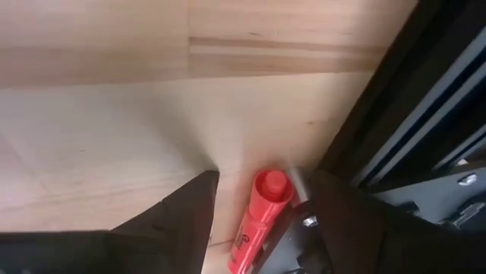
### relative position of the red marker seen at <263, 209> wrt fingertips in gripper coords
Move 0.0 centimetres left, 1.6 centimetres down and 0.1 centimetres forward.

